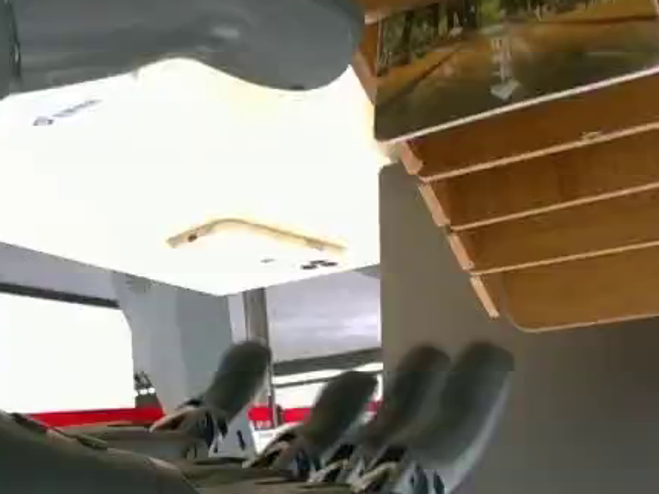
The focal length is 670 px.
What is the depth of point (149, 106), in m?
0.31
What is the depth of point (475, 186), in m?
0.19
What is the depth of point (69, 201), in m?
0.42
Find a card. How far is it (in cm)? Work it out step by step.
Location: (520, 40)
Endpoints: (377, 75), (655, 2)
Span in pixels = sqrt((655 - 377)^2 + (75 - 2)^2) = 287 px
True span ≈ 5.0 cm
Distance = focal length * true span / span in pixels = 670 * 5.0 / 287 = 11.7 cm
